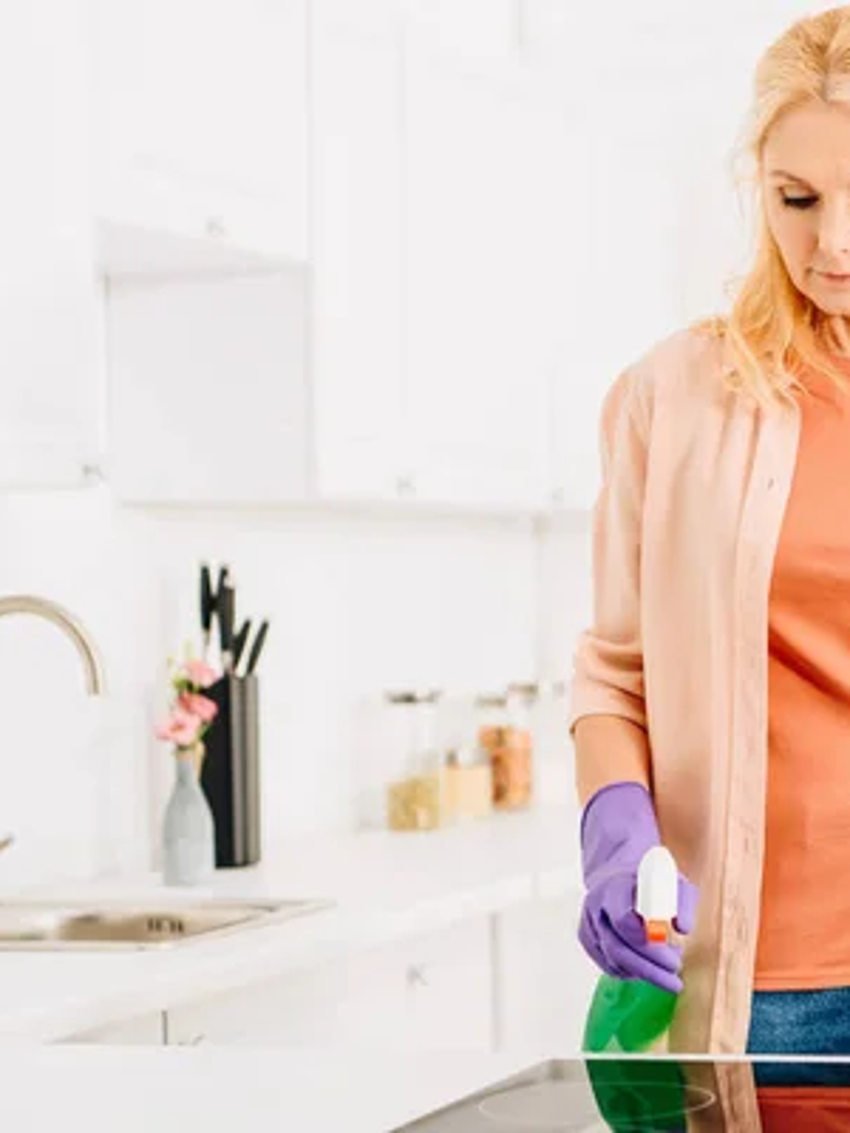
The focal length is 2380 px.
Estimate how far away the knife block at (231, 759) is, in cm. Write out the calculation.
Endpoints: (229, 674), (232, 868)
Physical size ≈ 26.5 cm
Apparent size = sqrt((232 - 229)^2 + (868 - 674)^2) = 194 px
Depth = focal length * physical size / apparent size = 2380 * 26.5 / 194 = 325.1 cm
